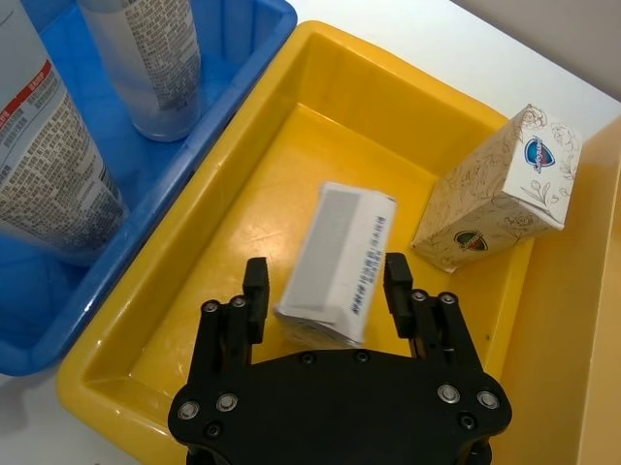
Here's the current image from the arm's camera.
camera depth of the carton located at column 500, row 199: 18.0 cm
greater camera distance (the pack located at column 340, row 254, the yellow bin located at column 320, row 145): The yellow bin
the point at column 427, row 15 z distance from camera: 33.6 cm
Distance (the point at column 516, row 236, the point at column 15, row 288): 27.1 cm
depth of the point at column 416, row 175: 28.1 cm
